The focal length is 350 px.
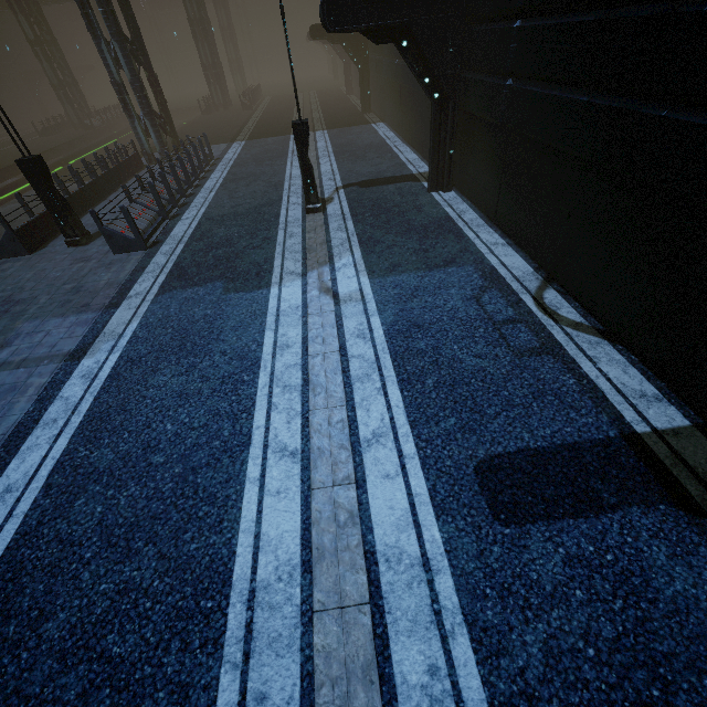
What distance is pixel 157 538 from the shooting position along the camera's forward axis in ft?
13.4

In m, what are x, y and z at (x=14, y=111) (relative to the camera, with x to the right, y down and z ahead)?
(-40.56, -29.05, 42.34)

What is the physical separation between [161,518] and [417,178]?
42.9 feet

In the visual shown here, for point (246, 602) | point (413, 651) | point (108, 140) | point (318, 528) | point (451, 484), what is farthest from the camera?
point (108, 140)

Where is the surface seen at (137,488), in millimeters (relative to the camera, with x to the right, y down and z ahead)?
(-2809, 1760, 4598)

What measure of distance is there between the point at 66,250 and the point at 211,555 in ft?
38.4

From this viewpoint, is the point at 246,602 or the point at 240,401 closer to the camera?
the point at 246,602

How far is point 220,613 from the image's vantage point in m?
3.48

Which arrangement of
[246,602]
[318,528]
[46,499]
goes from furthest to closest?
[46,499]
[318,528]
[246,602]

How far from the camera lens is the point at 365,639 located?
3207mm

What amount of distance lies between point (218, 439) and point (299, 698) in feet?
10.0

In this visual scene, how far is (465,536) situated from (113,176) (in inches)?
789

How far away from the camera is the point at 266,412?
5.35m

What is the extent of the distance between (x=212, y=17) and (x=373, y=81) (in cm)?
5457

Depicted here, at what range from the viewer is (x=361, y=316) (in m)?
6.95

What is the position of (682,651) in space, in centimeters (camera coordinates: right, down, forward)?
(275, 250, 296)

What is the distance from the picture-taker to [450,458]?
448 cm

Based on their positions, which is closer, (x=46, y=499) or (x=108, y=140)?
(x=46, y=499)

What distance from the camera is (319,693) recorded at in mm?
2971

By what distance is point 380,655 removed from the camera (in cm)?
315

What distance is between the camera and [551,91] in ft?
20.3

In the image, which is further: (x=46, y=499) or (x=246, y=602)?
(x=46, y=499)

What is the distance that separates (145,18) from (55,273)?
73342mm
